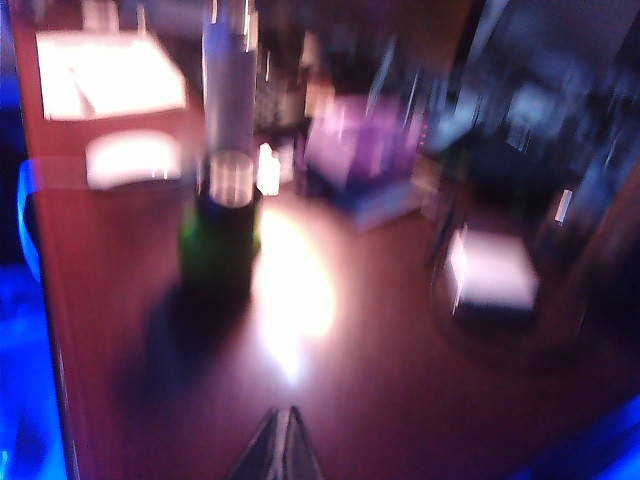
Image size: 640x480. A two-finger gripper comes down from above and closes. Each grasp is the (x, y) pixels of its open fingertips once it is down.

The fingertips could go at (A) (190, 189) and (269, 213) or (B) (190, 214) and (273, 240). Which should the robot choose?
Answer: A

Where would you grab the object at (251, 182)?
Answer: [[182, 204], [273, 206]]

